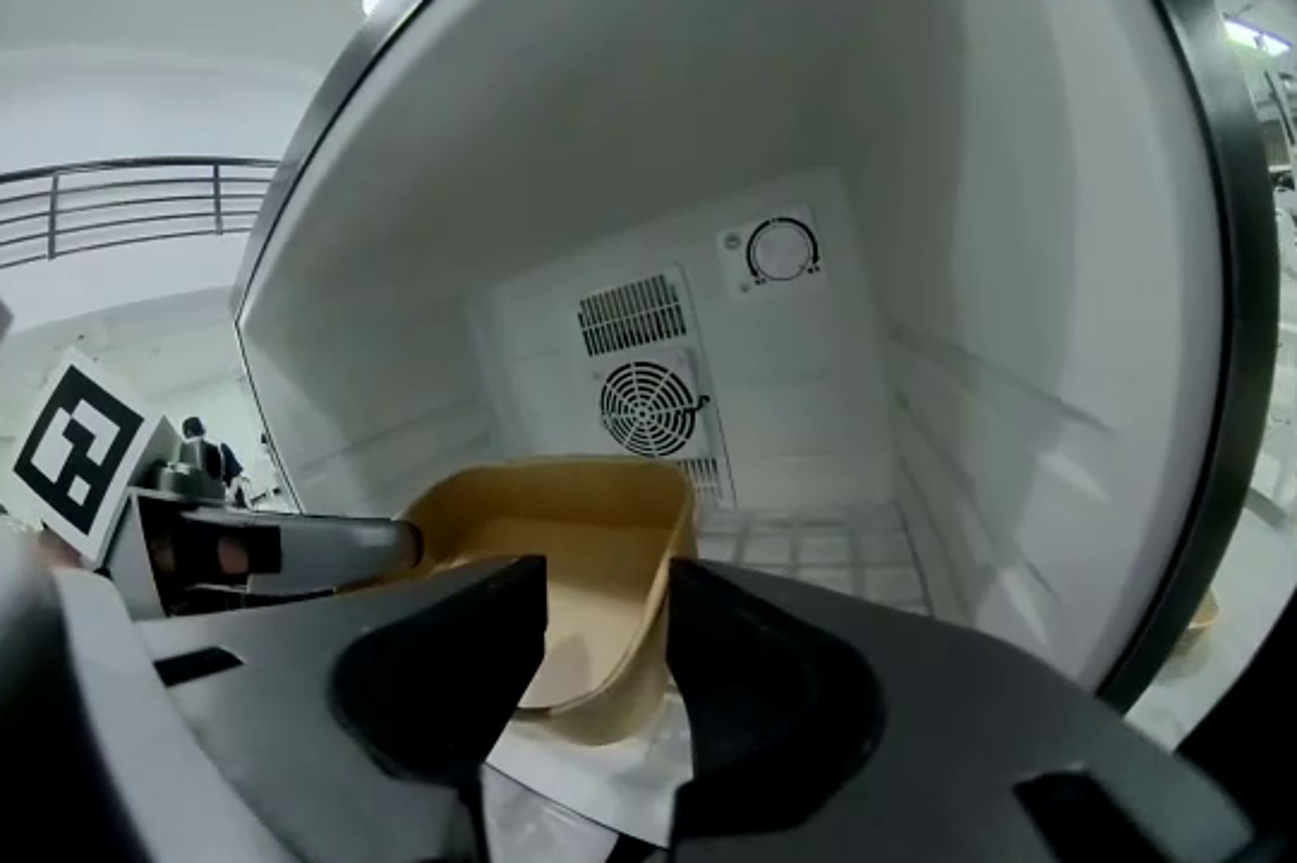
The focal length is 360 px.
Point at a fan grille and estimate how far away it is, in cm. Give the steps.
Pixel: (646, 406)
Opposite edges: (612, 372), (685, 445)
Size in pixels = √((685 - 612)² + (445 - 372)²) = 103 px
Actual size ≈ 8.1 cm
Distance = focal length × actual size / size in pixels = 360 × 8.1 / 103 = 28.3 cm
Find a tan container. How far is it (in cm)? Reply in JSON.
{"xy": [636, 521], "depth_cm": 14.5}
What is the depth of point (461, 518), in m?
0.182
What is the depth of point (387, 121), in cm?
7.5
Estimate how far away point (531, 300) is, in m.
0.316
